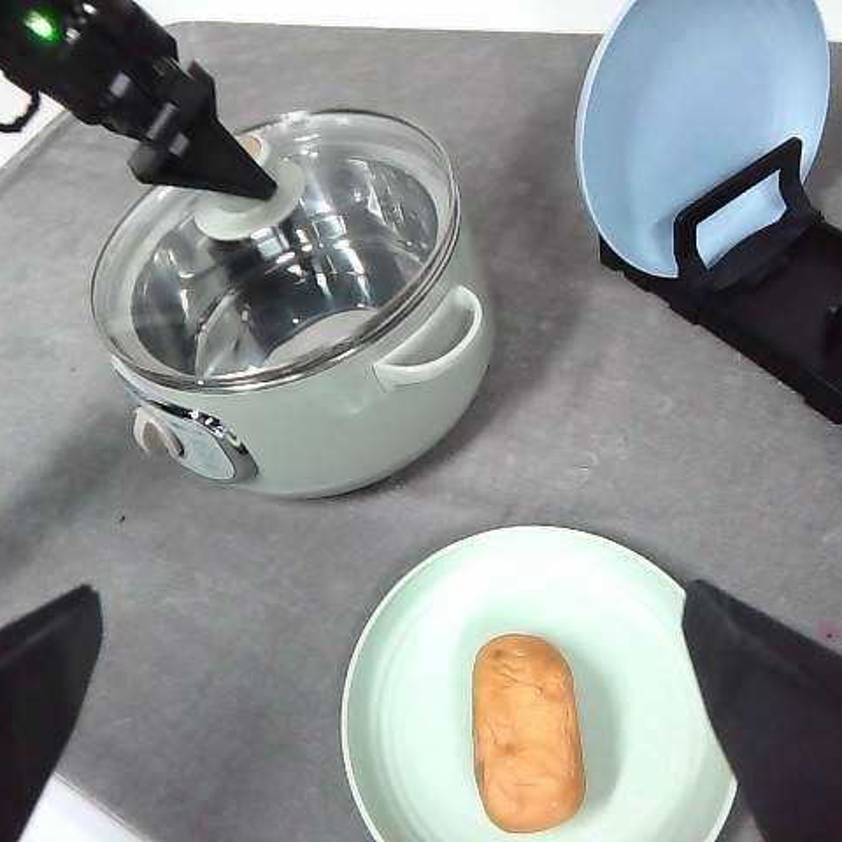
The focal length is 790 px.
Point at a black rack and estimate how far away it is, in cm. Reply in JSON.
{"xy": [807, 307], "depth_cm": 52.1}
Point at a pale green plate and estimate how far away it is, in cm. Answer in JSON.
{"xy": [421, 674], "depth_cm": 44.3}
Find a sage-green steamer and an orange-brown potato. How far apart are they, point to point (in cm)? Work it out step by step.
Sage-green steamer: pixel (344, 423), depth ≈ 45.6 cm
Orange-brown potato: pixel (527, 727), depth ≈ 37.3 cm
Gap across the image ≈ 16.8 cm
Depth gap = 45.6 - 37.3 = 8.3 cm
Total distance = sqrt(gap across the image^2 + depth gap^2) = sqrt(16.8^2 + 8.3^2) = 18.7 cm
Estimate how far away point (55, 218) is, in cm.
82.7
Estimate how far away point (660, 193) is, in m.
0.538
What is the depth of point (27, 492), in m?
0.610
